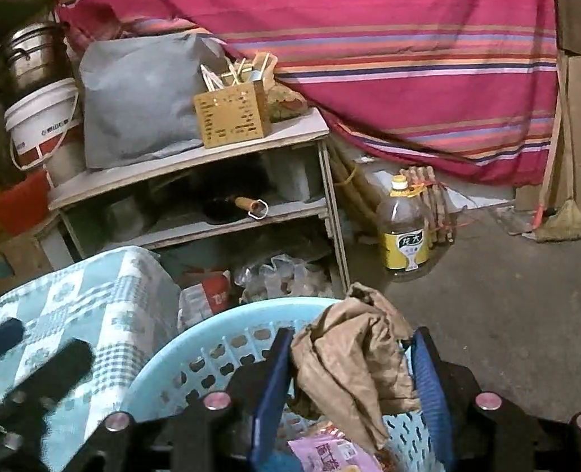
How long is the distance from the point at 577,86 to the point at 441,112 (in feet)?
2.22

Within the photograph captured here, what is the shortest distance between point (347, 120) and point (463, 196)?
0.62 m

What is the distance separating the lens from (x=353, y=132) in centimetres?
111.6

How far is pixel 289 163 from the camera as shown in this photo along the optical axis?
84.8 cm

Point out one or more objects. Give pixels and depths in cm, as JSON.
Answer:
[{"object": "crumpled brown paper", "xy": [356, 365], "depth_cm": 10.2}, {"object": "oil bottle", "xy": [406, 230], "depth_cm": 102.1}, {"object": "basket", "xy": [170, 371], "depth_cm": 27.7}]

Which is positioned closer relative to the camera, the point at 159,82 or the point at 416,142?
the point at 159,82

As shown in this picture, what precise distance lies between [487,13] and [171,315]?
1275 millimetres

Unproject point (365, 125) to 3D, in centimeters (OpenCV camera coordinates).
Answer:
(23.9, -36.9, 109.4)

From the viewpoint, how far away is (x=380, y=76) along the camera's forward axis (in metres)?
0.99

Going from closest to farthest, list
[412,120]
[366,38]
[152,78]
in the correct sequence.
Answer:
[152,78]
[366,38]
[412,120]

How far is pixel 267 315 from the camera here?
31.5 cm

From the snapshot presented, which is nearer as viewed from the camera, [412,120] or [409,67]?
[409,67]

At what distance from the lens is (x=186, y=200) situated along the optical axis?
1.07 meters

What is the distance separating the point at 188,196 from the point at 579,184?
154.1 centimetres

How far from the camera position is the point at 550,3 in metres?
0.83

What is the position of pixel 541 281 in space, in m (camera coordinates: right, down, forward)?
(0.811, 0.148, 0.907)

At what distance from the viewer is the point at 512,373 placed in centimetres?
67.9

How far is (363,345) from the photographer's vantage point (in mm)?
109
